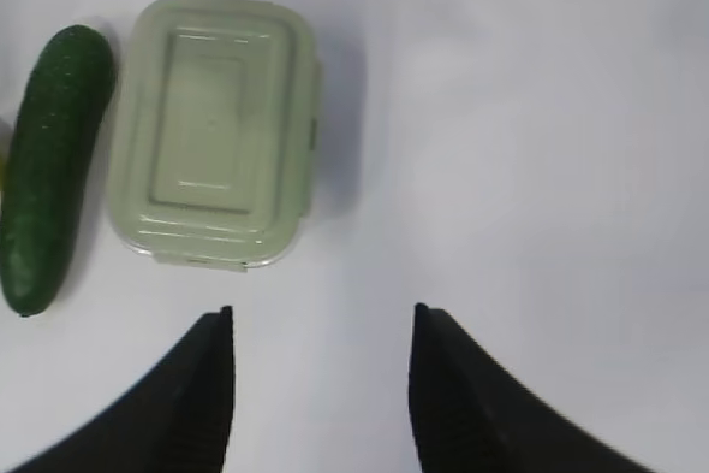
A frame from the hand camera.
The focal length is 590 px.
Q1. Is the lunch box seen at [214, 129] at a distance of more than 12 cm from the gripper's fingertips, in a straight line? Answer yes or no.
A1. yes

Q2. To get the cucumber seen at [52, 165] over to the lunch box seen at [214, 129], would it have to go right or left in the image?
A2. right

Q3. Would the fingertips end up short of the cucumber seen at [52, 165] if the gripper moved forward exactly 14 cm? Answer yes or no.
A3. yes

